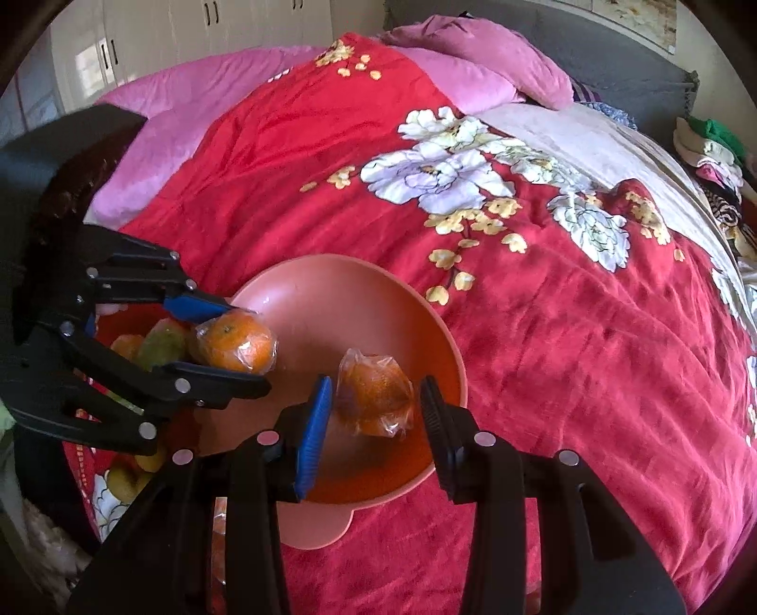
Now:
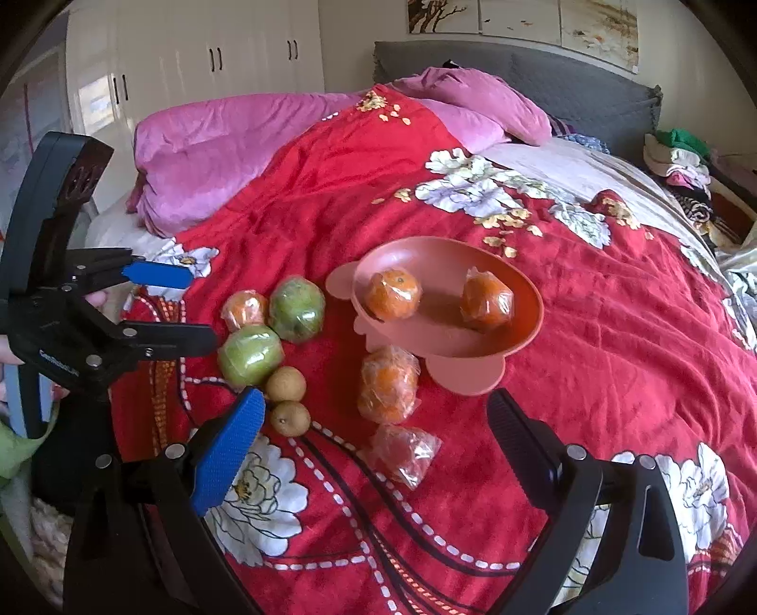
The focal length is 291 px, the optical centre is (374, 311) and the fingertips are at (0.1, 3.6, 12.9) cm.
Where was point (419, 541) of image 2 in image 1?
out of view
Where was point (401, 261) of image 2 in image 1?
[276, 302]
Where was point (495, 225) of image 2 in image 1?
[456, 228]
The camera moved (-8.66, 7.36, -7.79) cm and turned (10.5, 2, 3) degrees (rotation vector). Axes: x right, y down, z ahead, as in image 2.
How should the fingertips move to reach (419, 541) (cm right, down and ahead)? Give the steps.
In image 1: out of view, so can't triangulate
Estimated depth ≈ 11.0 cm
Right of the camera ≈ 2.2 cm
Down from the camera ≈ 11.4 cm
Offset = (right, down, depth) − fingertips = (2.2, 11.4, 11.0) − (0.1, 3.6, 12.9) = (2.1, 7.8, -1.9) cm
Would closing now pinch that exact spot? no
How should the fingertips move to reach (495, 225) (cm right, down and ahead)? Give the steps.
In image 1: (456, 228)
Lens distortion: too large to triangulate
Estimated depth ≈ 31.2 cm
Right of the camera ≈ 14.3 cm
Down from the camera ≈ -10.2 cm
Offset = (right, down, depth) − fingertips = (14.3, -10.2, 31.2) − (0.1, 3.6, 12.9) = (14.2, -13.8, 18.3) cm
Would closing now pinch that exact spot? no
